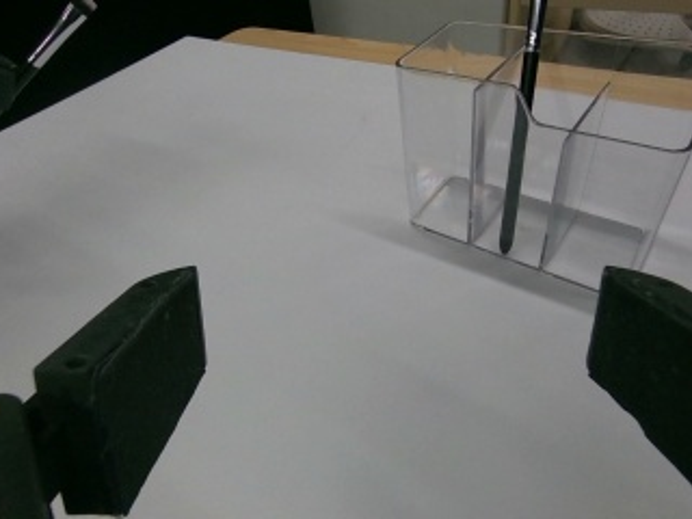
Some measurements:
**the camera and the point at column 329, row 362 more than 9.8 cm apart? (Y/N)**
Y.

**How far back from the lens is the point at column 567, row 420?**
19.1 cm.

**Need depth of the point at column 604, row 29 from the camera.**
156.0 cm.

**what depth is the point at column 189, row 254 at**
30.6 cm.

